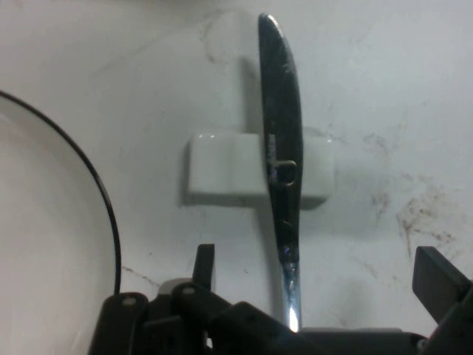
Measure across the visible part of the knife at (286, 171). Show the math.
True size ≈ 1.7 cm
Opposite edges: (266, 172), (302, 171)
Size in the image = sqrt((302 - 266)^2 + (172 - 171)^2) = 36 px
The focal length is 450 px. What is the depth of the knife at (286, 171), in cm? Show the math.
Distance from the camera = focal length * true size / size in the image = 450 * 1.7 / 36 = 21.2 cm
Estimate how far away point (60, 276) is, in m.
0.220
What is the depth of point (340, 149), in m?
0.232
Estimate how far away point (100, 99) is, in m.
0.233
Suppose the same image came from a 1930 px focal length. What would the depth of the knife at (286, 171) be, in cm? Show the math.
Distance from the camera = focal length * true size / size in the image = 1930 * 1.7 / 36 = 91.1 cm
